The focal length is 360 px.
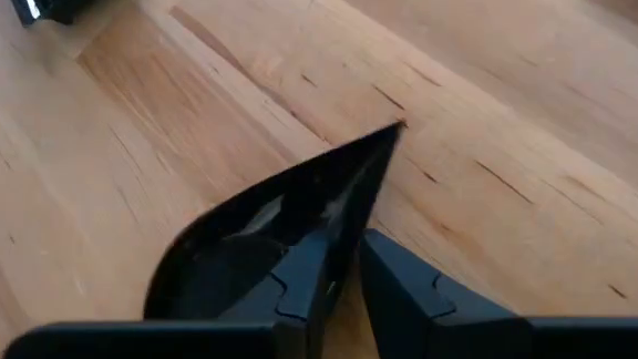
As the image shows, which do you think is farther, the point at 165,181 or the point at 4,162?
the point at 4,162

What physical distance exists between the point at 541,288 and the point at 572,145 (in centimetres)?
4.5

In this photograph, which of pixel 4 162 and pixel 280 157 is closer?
pixel 280 157

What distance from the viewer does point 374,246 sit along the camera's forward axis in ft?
0.29

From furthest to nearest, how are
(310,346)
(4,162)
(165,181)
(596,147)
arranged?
(4,162)
(165,181)
(596,147)
(310,346)

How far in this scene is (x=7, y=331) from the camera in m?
0.14

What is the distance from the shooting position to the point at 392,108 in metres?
0.13

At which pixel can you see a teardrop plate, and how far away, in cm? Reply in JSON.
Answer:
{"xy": [274, 229], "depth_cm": 10.8}

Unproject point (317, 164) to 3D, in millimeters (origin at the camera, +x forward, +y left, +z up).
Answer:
(109, 0, 5)

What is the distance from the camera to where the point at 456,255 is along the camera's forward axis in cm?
11.1

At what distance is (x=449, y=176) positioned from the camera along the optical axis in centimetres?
11.7

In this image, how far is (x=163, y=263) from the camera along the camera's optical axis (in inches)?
4.56

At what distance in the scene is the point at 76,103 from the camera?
0.16 meters

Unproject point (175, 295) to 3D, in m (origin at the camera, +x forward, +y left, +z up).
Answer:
(0.112, 0.045, -0.036)

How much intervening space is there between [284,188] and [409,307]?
0.06 meters

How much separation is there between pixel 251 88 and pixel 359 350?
0.334 feet

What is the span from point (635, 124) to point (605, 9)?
42mm

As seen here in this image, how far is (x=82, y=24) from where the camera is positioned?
17.2 centimetres
